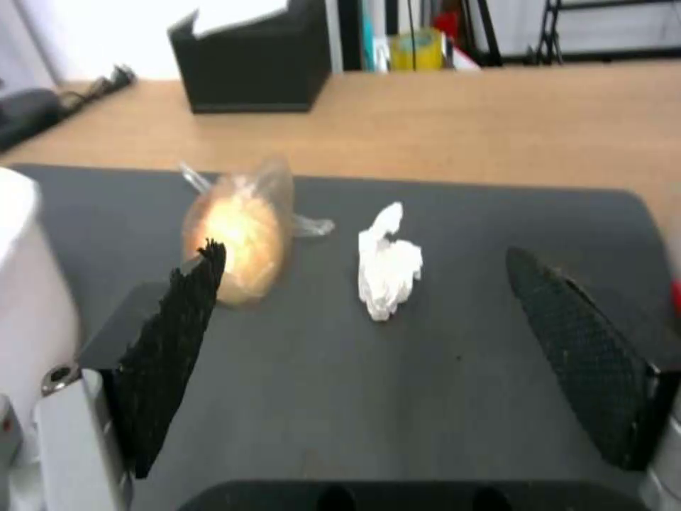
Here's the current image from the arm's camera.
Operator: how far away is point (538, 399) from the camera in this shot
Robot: Roughly 21.2 centimetres
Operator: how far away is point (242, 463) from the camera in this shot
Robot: Roughly 20.6 centimetres
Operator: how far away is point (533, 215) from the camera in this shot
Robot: Roughly 30.7 centimetres
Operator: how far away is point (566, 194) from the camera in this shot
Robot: Roughly 31.9 centimetres
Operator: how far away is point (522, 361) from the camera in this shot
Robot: Roughly 22.8 centimetres
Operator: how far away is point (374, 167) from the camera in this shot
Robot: Roughly 38.7 centimetres
